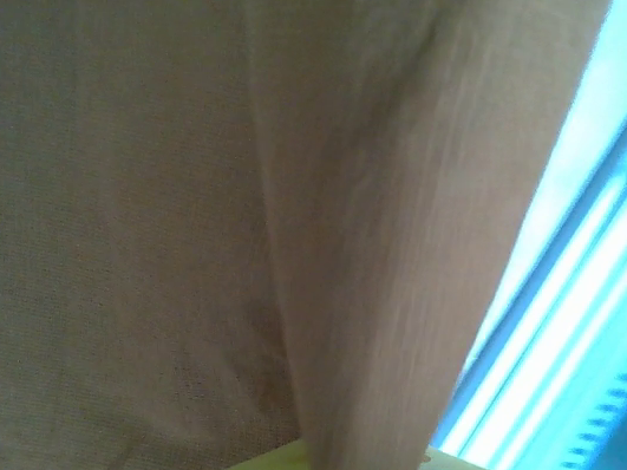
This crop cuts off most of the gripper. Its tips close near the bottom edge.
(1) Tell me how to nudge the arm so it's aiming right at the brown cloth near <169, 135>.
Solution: left by 4.7 centimeters, up by 5.5 centimeters
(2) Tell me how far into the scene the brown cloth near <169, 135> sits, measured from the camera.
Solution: 11.3 centimeters
